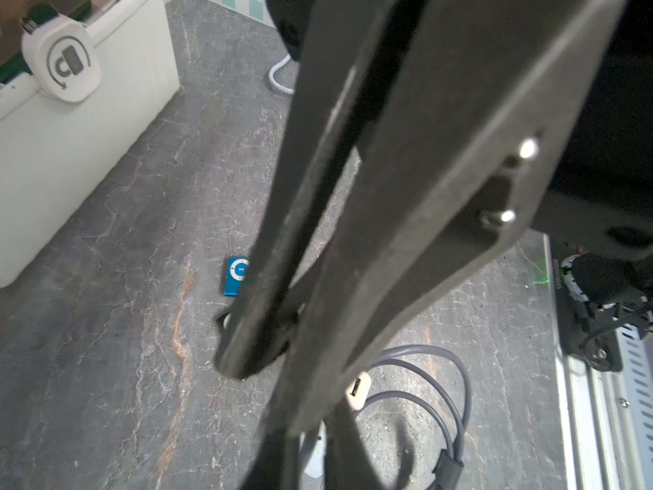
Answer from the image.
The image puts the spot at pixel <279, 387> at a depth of 61 mm.
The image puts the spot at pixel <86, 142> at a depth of 249 mm.
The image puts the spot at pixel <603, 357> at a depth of 351 mm.
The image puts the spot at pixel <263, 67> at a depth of 443 mm.
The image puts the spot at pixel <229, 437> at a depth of 237 mm.
